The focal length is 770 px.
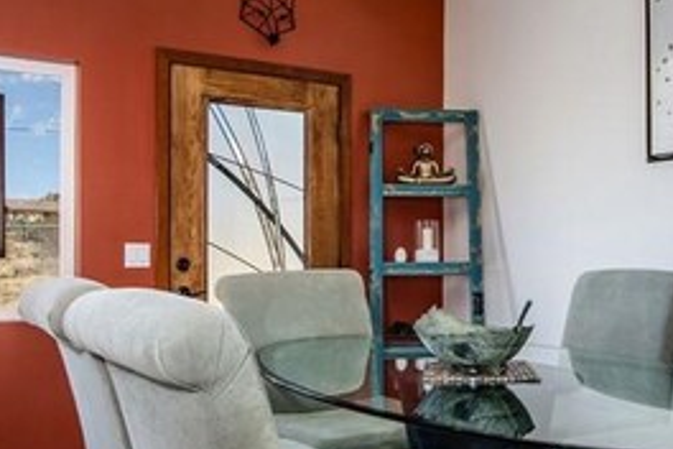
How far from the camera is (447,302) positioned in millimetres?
4603

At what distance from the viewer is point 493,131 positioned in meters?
4.28

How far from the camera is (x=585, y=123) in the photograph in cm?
366

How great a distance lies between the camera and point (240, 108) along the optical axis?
13.2 ft

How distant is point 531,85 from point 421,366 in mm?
2189

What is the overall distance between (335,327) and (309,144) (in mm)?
1432

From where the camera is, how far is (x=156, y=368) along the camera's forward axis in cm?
109

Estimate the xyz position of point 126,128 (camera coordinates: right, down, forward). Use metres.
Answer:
(-0.95, -0.44, 3.73)

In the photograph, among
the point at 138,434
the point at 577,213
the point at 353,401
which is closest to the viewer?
the point at 138,434

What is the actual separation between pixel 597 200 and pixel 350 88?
1523 millimetres

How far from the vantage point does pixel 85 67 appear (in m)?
3.66

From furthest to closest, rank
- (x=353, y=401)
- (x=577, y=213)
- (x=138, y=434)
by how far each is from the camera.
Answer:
(x=577, y=213) > (x=353, y=401) > (x=138, y=434)

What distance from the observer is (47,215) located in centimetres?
361

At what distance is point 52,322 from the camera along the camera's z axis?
1759 mm

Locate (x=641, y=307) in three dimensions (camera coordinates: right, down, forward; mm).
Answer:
(1095, 297, 2614)

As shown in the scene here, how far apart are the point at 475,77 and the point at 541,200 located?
3.02ft

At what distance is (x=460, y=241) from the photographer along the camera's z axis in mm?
4520

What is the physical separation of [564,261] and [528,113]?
83 cm

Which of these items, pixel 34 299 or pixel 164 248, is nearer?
pixel 34 299

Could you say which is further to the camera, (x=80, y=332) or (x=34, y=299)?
(x=34, y=299)

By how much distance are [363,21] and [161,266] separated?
1.76 metres

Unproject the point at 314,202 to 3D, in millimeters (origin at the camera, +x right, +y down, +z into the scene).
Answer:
(-96, -114, 4206)
